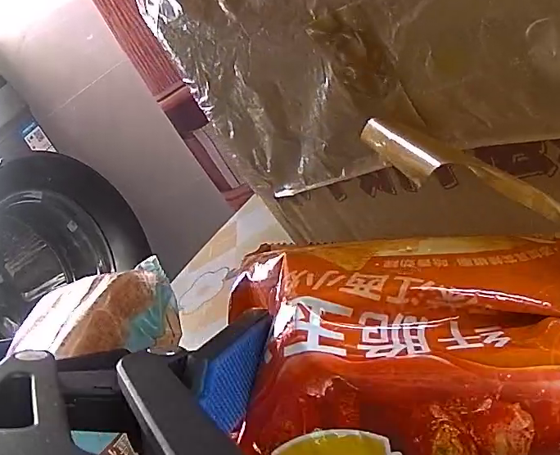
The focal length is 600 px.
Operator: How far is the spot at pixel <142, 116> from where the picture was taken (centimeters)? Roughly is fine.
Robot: 127
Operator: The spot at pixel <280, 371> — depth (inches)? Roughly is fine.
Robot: 5
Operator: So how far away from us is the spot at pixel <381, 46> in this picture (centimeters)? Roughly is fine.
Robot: 21
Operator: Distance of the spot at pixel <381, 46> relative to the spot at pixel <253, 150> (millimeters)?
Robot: 114
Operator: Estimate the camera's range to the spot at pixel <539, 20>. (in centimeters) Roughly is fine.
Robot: 16
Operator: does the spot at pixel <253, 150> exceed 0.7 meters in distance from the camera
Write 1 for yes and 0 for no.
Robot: 0
